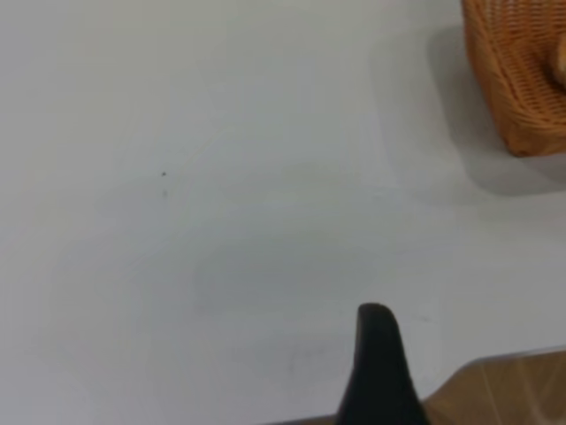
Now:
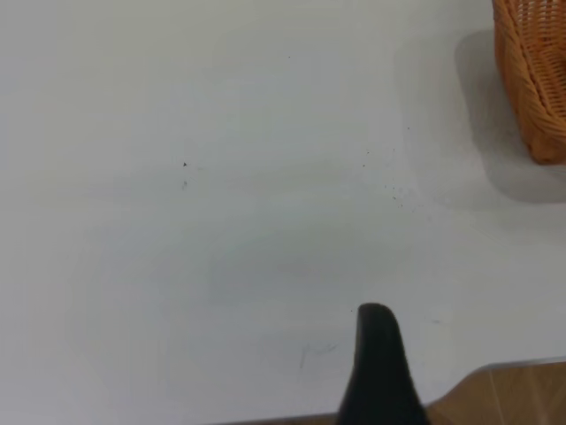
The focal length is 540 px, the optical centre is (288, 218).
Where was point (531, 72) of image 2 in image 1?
[501, 66]
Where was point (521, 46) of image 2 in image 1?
[490, 41]
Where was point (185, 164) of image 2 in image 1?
[164, 173]
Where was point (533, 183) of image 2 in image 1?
[511, 175]
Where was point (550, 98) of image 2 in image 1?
[522, 90]
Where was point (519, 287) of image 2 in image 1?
[504, 278]
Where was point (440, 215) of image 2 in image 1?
[422, 212]
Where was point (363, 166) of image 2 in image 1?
[344, 168]
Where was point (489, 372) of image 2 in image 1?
[480, 365]
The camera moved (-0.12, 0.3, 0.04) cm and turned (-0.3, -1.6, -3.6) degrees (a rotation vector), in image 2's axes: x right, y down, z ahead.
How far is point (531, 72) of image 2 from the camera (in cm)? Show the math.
Match in image 1: (501, 66)
Lens distortion: small
Corrected for the turn = (501, 66) rotated by (0.3, 1.6, 3.6) degrees = (528, 75)
Disparity in x = 528 − 531 = -3 px, too small to triangulate
Estimated depth ≈ 42.6 cm
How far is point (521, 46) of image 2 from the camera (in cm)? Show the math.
Match in image 1: (490, 41)
Lens distortion: small
Corrected for the turn = (490, 41) rotated by (0.3, 1.6, 3.6) degrees = (519, 50)
Disparity in y = 50 − 46 = 4 px, too small to triangulate
Estimated depth ≈ 43.9 cm
